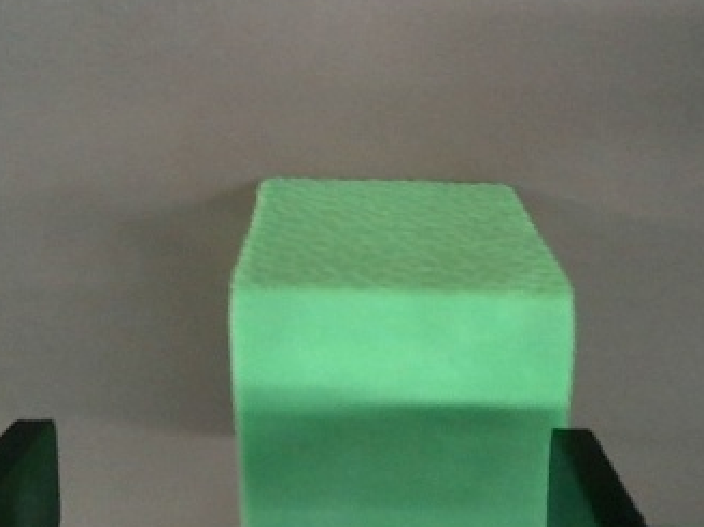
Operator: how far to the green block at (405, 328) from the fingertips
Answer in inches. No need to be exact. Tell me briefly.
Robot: The Euclidean distance from the gripper fingertips to the green block at (405, 328) is 2 inches.
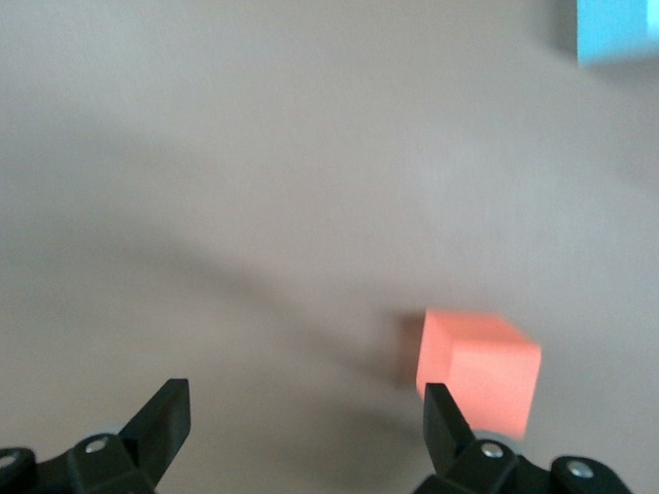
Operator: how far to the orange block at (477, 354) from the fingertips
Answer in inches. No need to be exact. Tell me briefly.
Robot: The Euclidean distance from the gripper fingertips to the orange block at (477, 354) is 5 inches.
